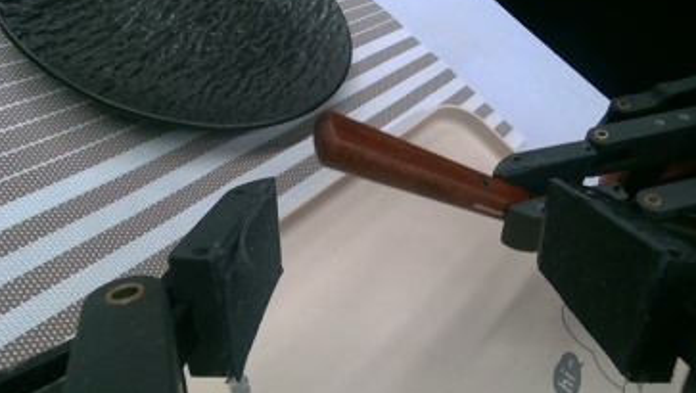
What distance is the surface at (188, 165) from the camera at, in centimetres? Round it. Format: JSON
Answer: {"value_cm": 23}
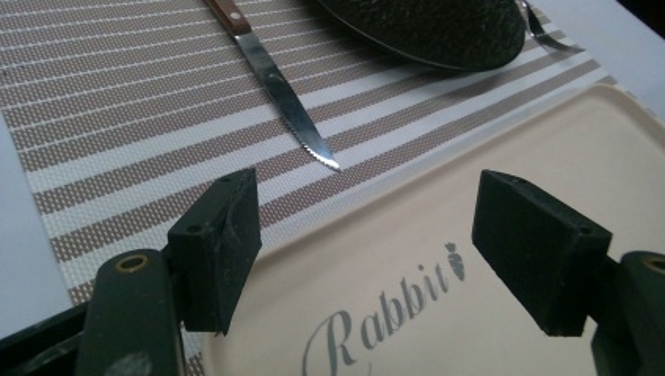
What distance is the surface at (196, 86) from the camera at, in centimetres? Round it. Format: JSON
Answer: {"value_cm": 19}
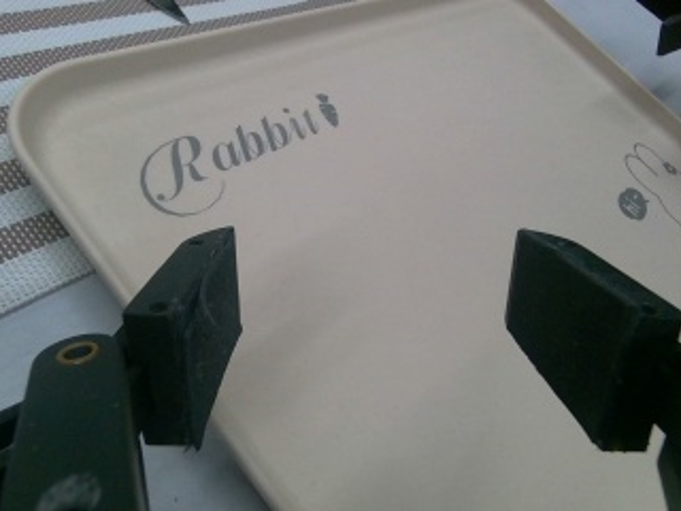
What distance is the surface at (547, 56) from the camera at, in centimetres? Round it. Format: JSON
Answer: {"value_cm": 34}
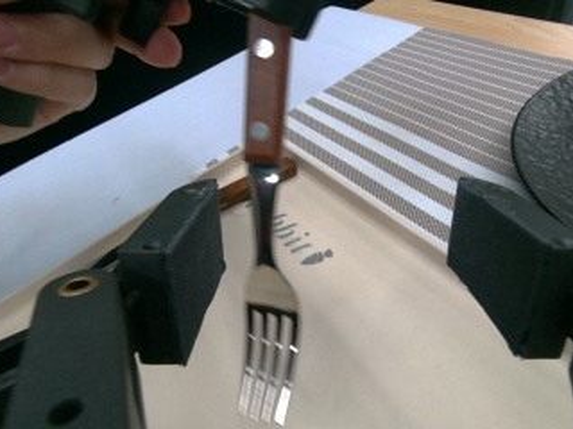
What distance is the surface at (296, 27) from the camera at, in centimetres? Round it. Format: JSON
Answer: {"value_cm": 12}
